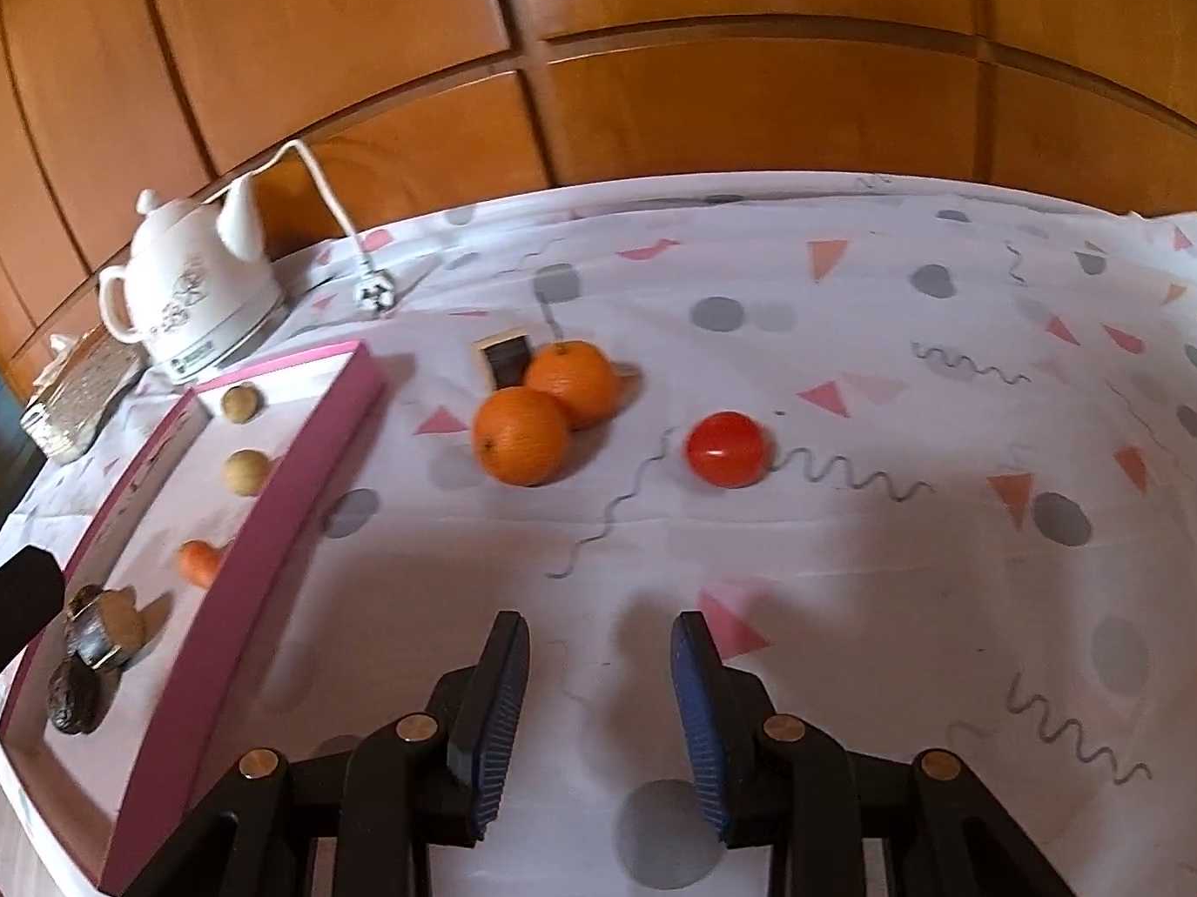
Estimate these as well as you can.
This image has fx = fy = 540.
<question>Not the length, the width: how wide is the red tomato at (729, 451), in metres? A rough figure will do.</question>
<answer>Around 0.03 m</answer>
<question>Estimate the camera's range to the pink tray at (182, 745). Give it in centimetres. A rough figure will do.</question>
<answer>Around 13 cm</answer>
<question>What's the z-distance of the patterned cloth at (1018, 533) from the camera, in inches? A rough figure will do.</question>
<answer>Around 6 in</answer>
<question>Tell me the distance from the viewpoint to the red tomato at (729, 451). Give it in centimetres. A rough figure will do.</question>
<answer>Around 19 cm</answer>
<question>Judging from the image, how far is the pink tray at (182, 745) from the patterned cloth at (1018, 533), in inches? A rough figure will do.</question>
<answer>Around 13 in</answer>
